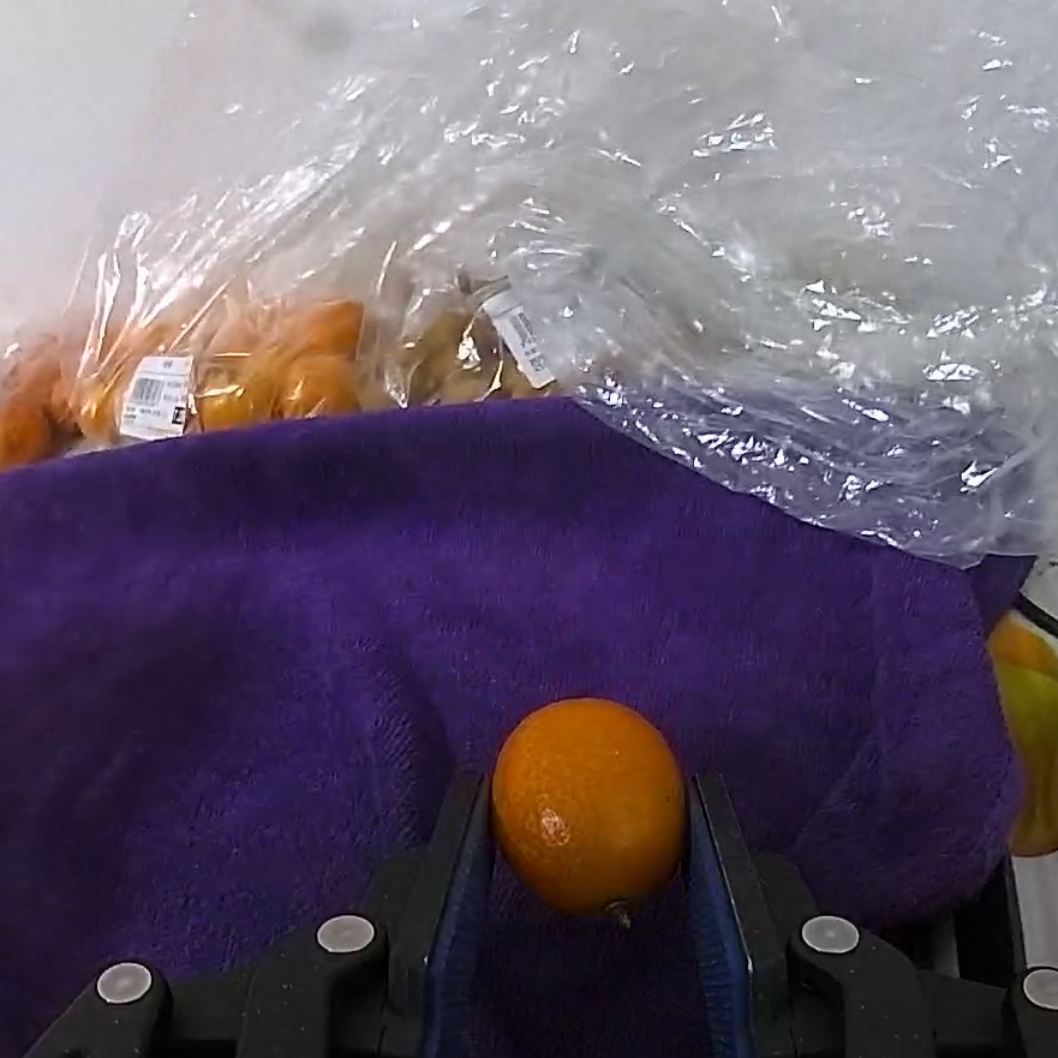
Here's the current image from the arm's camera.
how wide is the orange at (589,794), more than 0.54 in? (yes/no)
Yes.
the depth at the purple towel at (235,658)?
The depth of the purple towel at (235,658) is 7.2 in.
